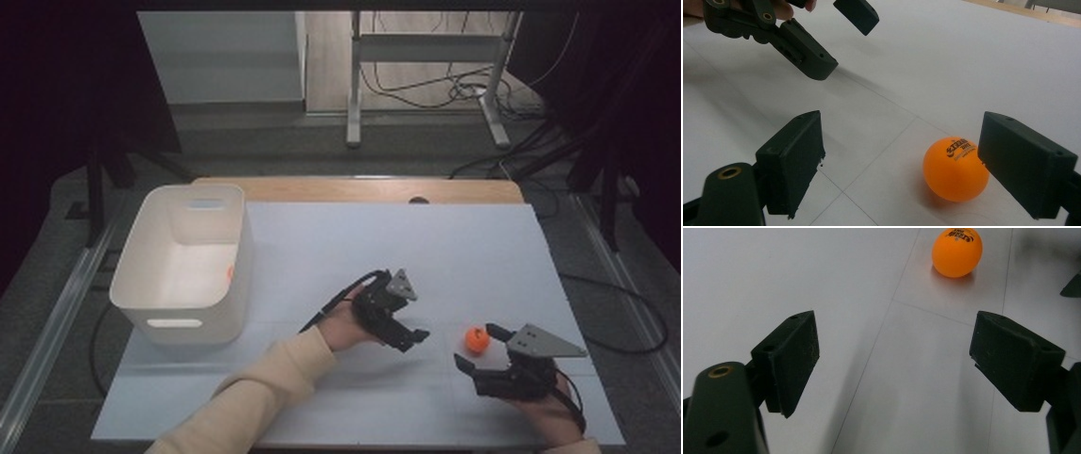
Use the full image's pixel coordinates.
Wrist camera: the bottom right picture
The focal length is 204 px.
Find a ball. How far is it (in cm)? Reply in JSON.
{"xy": [956, 251], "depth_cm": 15.4}
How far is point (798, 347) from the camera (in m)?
0.073
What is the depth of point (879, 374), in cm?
14.5
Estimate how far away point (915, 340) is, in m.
0.158
